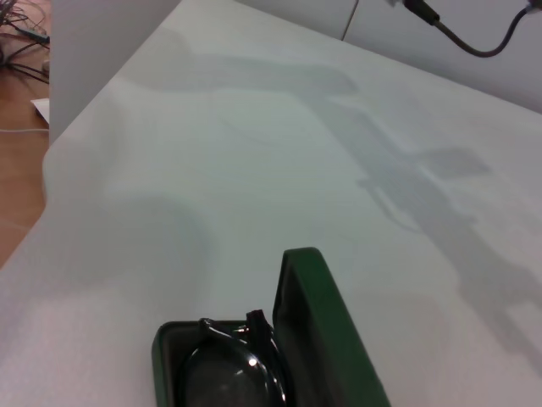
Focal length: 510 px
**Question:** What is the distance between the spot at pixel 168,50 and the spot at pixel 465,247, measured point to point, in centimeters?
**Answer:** 32.4

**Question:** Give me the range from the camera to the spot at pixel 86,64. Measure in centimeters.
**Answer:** 71.4

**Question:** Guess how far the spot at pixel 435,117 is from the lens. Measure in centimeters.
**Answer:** 56.3

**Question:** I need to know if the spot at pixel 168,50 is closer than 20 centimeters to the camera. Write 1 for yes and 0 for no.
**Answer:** 0

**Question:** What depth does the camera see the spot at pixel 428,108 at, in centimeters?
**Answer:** 57.2

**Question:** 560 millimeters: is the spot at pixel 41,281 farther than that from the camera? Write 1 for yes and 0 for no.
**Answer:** 0

